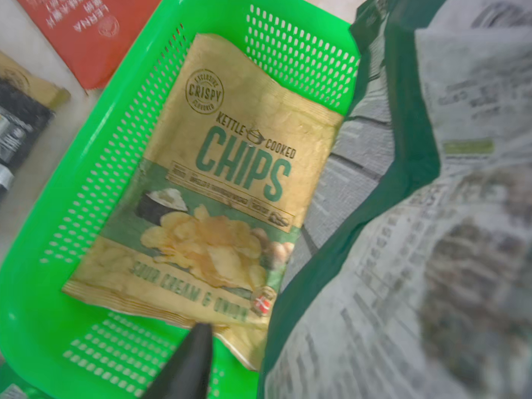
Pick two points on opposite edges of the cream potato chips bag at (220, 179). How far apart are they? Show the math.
True size ~ 27.4 cm
Opposite edges: (164, 320), (264, 72)
Apparent size = sqrt((264 - 164)**2 + (320 - 72)**2) = 267 px
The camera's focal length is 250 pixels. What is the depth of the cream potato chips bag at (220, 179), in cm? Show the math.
Distance from the camera = focal length * true size / apparent size = 250 * 27.4 / 267 = 25.7 cm
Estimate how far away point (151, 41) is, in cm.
23.5
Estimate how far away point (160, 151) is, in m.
0.274
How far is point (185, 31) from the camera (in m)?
0.261
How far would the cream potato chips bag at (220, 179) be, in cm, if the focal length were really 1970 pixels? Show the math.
Distance from the camera = focal length * true size / apparent size = 1970 * 27.4 / 267 = 202.2 cm
